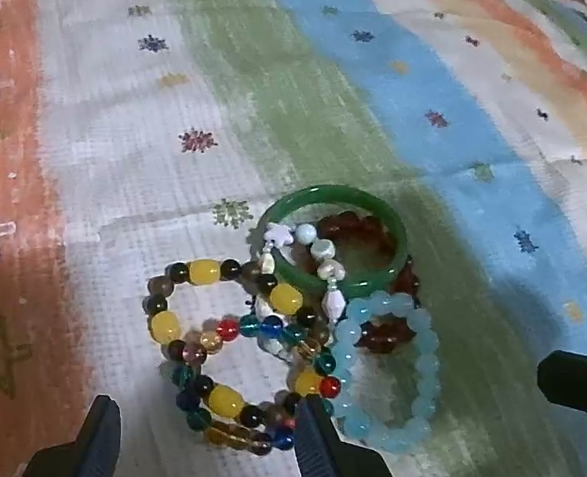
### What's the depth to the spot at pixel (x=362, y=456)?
9.1 cm.

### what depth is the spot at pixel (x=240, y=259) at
23.6 cm.

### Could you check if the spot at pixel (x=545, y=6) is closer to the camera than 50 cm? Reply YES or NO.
NO.

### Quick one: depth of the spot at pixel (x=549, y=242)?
30.9 cm.

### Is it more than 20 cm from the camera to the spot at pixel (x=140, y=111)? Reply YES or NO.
YES.

